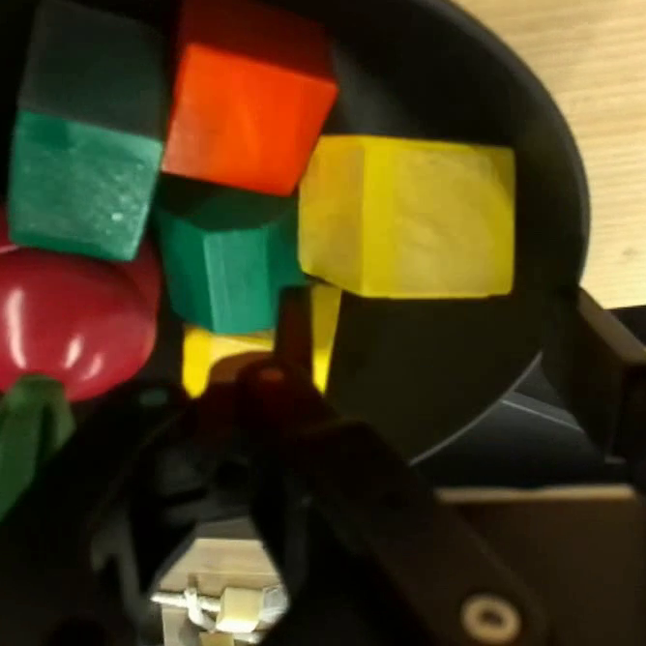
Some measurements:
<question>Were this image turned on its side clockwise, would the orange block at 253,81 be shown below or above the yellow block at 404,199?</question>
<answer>Above</answer>
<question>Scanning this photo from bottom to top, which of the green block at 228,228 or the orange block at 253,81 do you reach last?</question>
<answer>The orange block</answer>
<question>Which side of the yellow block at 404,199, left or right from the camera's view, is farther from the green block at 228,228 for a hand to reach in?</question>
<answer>Right</answer>
